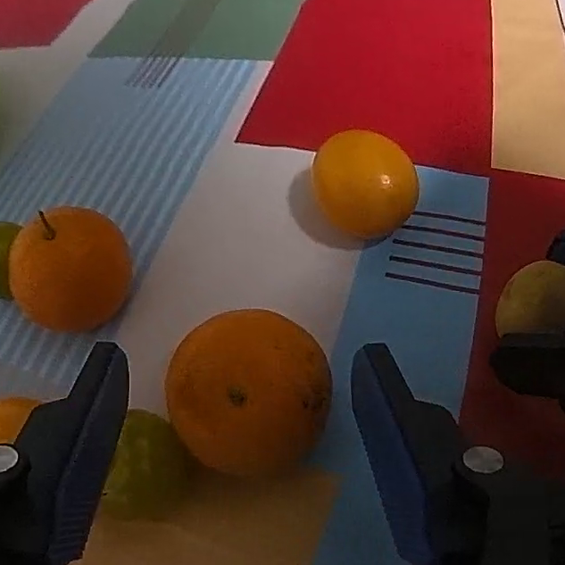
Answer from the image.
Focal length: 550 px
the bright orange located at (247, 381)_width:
39 mm.
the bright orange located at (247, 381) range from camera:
118 mm.
